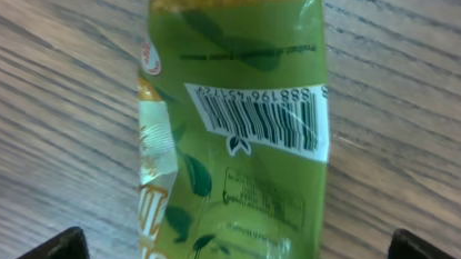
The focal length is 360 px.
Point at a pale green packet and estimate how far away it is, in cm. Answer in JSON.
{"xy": [234, 72], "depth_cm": 9.1}
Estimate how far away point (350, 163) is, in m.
0.148
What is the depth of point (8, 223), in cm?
15.3
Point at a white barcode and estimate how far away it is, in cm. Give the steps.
Location: (277, 117)
Opposite edges: (204, 121), (328, 123)
Size in the image = √((328 − 204)² + (123 − 121)²) = 124 px
True size ≈ 3.4 cm
Depth = focal length × true size ÷ size in the image = 360 × 3.4 ÷ 124 = 9.9 cm
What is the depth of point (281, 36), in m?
0.084
